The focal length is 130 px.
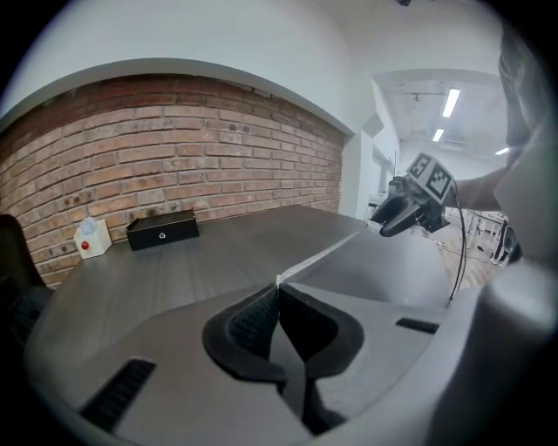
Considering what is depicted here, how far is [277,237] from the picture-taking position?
1.435 feet

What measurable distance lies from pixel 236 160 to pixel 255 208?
0.276 m

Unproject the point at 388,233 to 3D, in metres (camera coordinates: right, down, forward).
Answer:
(0.227, 0.025, 0.224)

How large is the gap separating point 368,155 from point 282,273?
1611 mm

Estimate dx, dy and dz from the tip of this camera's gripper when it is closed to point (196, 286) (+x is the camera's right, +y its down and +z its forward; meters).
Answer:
(-0.169, 0.076, 0.111)

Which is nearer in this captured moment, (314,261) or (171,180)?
(314,261)

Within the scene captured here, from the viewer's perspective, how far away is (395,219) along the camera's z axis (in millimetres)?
215

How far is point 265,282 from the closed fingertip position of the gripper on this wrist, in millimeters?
152

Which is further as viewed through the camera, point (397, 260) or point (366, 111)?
point (366, 111)

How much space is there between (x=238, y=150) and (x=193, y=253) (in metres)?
0.518

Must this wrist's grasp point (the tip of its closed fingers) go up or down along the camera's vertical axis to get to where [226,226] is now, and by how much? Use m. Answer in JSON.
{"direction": "up", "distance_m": 0.029}

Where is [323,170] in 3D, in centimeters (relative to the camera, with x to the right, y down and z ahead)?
(39.7, -44.1, 106.5)

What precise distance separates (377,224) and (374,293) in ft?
0.502

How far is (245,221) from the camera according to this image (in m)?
0.584

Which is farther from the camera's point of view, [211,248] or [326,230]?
[326,230]

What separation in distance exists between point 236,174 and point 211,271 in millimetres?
497

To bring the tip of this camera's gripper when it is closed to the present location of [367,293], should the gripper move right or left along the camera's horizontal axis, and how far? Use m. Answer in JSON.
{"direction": "right", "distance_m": 0.160}

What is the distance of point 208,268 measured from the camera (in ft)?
0.902

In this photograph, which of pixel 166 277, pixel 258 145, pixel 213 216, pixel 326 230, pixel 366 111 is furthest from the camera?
pixel 366 111

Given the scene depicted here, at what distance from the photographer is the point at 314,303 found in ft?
0.239

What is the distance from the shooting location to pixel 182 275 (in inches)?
9.52

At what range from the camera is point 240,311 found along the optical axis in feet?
0.213

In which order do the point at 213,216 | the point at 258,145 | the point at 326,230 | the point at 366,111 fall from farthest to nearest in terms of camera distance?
the point at 366,111 > the point at 258,145 > the point at 213,216 > the point at 326,230

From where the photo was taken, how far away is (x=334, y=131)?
1.049 metres

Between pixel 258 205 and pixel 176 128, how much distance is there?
0.546 meters

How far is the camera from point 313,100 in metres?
0.626

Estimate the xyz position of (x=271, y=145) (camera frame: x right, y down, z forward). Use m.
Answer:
(-0.037, -0.440, 0.697)
